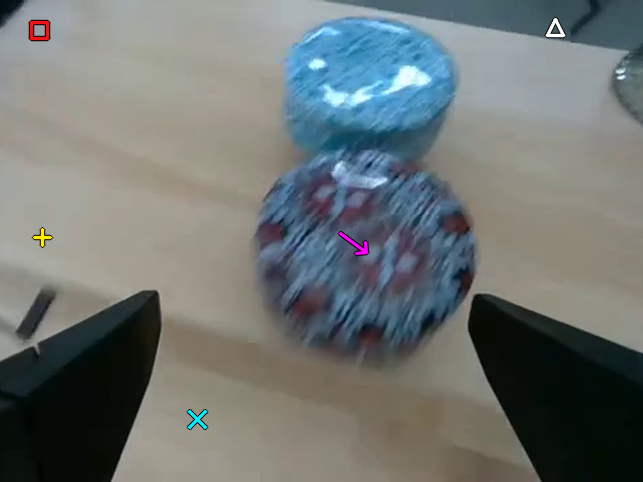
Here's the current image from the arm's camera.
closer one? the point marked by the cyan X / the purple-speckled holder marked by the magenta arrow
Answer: the purple-speckled holder marked by the magenta arrow
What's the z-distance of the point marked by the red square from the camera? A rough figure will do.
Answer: about 212 mm
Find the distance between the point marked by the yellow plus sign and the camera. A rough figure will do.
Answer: about 150 mm
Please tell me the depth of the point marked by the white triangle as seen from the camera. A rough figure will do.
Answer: about 1890 mm
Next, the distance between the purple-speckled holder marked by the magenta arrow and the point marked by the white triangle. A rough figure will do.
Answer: about 2194 mm
